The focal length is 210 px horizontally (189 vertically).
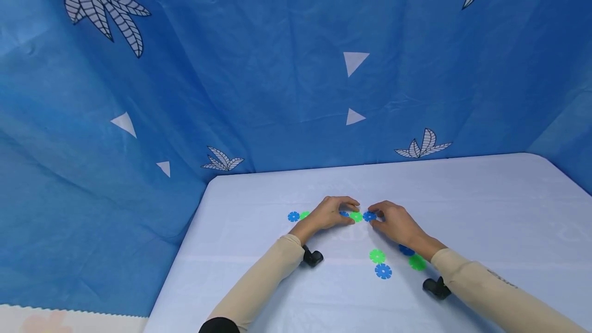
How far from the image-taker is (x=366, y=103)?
1.655 feet

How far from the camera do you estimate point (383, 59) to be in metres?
0.425

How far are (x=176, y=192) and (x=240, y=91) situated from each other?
1.077 ft

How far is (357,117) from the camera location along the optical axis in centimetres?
53.1

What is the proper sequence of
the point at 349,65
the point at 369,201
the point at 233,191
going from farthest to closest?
the point at 233,191 → the point at 369,201 → the point at 349,65

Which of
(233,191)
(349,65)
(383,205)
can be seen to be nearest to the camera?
(349,65)

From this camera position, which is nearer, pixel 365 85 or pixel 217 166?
pixel 365 85

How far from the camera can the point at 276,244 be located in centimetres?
42.6

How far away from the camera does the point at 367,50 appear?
1.357 feet

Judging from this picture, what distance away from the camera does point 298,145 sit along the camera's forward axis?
60.6cm

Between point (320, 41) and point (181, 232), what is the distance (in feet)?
2.018

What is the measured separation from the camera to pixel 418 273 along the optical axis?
439mm

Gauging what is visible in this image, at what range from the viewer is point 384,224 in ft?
1.510

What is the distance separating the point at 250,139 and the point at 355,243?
40.3cm

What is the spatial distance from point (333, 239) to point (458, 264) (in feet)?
0.806

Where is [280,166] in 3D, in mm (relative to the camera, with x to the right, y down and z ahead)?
(-54, 0, 698)

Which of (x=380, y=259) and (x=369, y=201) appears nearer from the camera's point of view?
(x=380, y=259)

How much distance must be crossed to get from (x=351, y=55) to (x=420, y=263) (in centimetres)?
49.5

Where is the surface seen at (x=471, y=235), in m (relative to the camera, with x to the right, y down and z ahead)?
(0.444, 0.194, 0.540)

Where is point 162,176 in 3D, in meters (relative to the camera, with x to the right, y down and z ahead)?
(-0.311, 0.024, 0.492)

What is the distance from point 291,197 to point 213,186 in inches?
10.71

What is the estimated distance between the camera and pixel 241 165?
0.706m

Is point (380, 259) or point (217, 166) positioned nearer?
point (380, 259)
